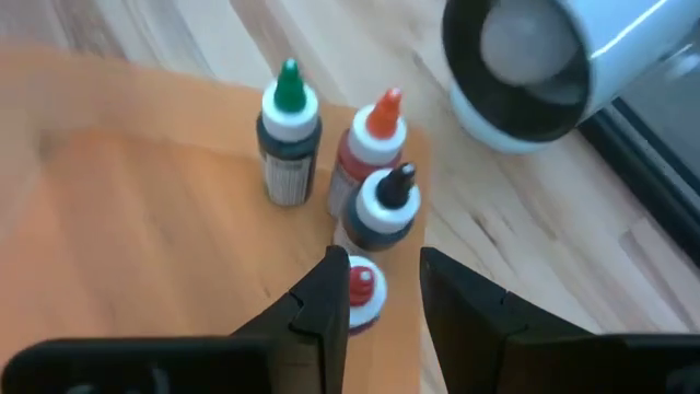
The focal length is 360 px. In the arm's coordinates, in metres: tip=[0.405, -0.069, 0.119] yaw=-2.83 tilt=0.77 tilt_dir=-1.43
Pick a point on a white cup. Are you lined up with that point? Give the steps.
White cup: at (569, 60)
Going straight down, the gripper lands at: (365, 277)
Error right in the picture ≈ 0.115 m
Error up in the picture ≈ 0.122 m
Picture right, in the arm's axes = (cos(yaw), sin(yaw)) = (cos(-2.83), sin(-2.83)) = (-0.952, -0.307)
Picture up, in the arm's axes = (-sin(yaw), cos(yaw)) = (0.307, -0.952)
Move = error right * picture right + error up * picture up = 0.115 * (-0.952, -0.307) + 0.122 * (0.307, -0.952) = (-0.072, -0.151) m
Goal = tip + move = (0.405, -0.069) + (-0.072, -0.151) = (0.333, -0.220) m
Length of the move = sqrt((-0.072)^2 + (-0.151)^2) = 0.167 m
Lined up (within 0.02 m)? 0.167 >= 0.02, so no
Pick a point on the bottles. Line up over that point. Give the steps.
Bottles: at (350, 174)
Going straight down, the gripper lands at: (365, 277)
Error right in the picture ≈ -0.001 m
Error up in the picture ≈ 0.060 m
Picture right, in the arm's axes = (cos(yaw), sin(yaw)) = (cos(-2.83), sin(-2.83)) = (-0.952, -0.307)
Picture up, in the arm's axes = (-sin(yaw), cos(yaw)) = (0.307, -0.952)
Move = error right * picture right + error up * picture up = -0.001 * (-0.952, -0.307) + 0.060 * (0.307, -0.952) = (0.019, -0.057) m
Goal = tip + move = (0.405, -0.069) + (0.019, -0.057) = (0.424, -0.126) m
Length of the move = sqrt(0.019^2 + (-0.057)^2) = 0.060 m
Lined up already (within 0.02 m)? 0.060 >= 0.02, so no
